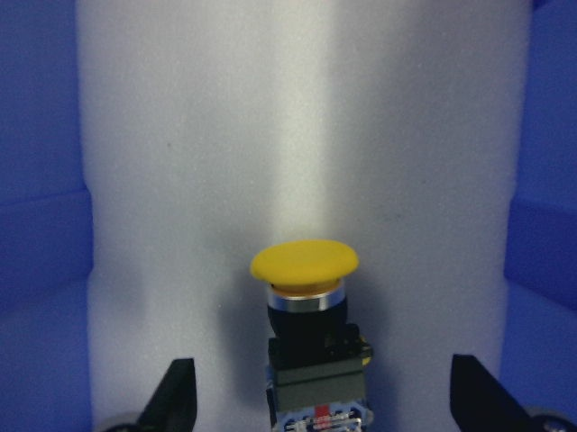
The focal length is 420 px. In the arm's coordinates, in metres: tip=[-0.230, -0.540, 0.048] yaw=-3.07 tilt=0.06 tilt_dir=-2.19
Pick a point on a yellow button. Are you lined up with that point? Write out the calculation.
Yellow button: at (307, 298)
Where the gripper would land: (321, 367)
Gap right in the picture ≈ -0.006 m
Gap up in the picture ≈ 0.031 m
Picture right, in the arm's axes = (cos(yaw), sin(yaw)) = (cos(-3.07), sin(-3.07)) = (-0.997, -0.072)
Picture up, in the arm's axes = (-sin(yaw), cos(yaw)) = (0.072, -0.997)
Move = gap right × picture right + gap up × picture up = -0.006 × (-0.997, -0.072) + 0.031 × (0.072, -0.997) = (0.008, -0.030) m
New position = tip + move = (-0.230, -0.540) + (0.008, -0.030) = (-0.222, -0.570) m
Length of the move = √(0.008² + (-0.030)²) = 0.031 m
Lined up (within 0.02 m)? 0.031 ≥ 0.02, so no
